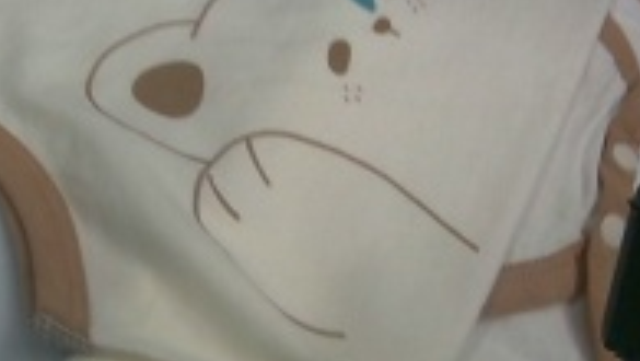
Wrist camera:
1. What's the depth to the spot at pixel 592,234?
Approx. 206 millimetres
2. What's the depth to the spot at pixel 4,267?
Approx. 162 millimetres
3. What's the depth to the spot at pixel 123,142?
Approx. 187 millimetres
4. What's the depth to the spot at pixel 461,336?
Approx. 181 millimetres
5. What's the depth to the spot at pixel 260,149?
Approx. 197 millimetres
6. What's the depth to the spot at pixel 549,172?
Approx. 218 millimetres
